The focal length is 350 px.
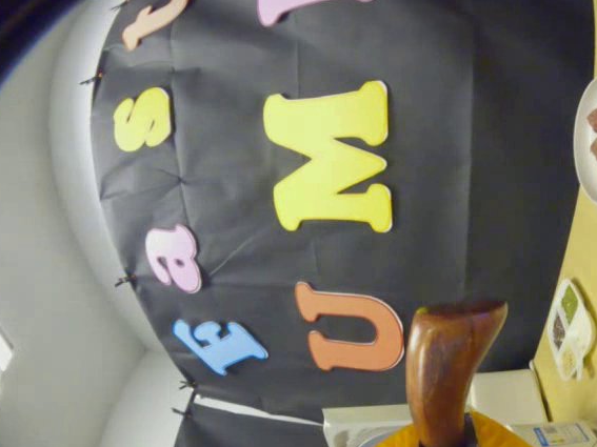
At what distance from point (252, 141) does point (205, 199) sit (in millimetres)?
230

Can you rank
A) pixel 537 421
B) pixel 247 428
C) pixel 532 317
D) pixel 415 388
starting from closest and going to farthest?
pixel 415 388
pixel 537 421
pixel 532 317
pixel 247 428

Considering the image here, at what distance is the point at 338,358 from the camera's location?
0.83 metres

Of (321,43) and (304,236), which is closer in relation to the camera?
(321,43)

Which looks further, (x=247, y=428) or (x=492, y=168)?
(x=247, y=428)

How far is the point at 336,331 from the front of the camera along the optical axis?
2.745 feet

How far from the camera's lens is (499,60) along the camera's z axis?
47.6 centimetres

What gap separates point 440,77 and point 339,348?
0.76m

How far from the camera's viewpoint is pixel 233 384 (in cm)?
104.1

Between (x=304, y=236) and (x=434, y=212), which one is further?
(x=304, y=236)

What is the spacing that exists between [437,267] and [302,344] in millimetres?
455

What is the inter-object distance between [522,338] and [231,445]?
116.8 cm

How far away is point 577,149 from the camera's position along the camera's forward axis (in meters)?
0.36

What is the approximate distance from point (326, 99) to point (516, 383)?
0.79 metres

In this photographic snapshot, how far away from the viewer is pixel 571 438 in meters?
0.19

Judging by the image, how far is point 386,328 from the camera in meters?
0.77

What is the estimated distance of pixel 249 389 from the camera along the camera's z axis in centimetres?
100.6

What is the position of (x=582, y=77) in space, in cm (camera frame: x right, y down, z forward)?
(46.6, -35.7, 40.9)

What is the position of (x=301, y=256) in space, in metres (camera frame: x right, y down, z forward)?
(0.008, 0.090, 0.837)

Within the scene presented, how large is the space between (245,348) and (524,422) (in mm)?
818

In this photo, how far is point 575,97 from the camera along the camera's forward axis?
43.3 centimetres

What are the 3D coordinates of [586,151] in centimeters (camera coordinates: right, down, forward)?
(38.5, -14.3, 34.0)

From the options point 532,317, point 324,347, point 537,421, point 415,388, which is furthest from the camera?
point 324,347
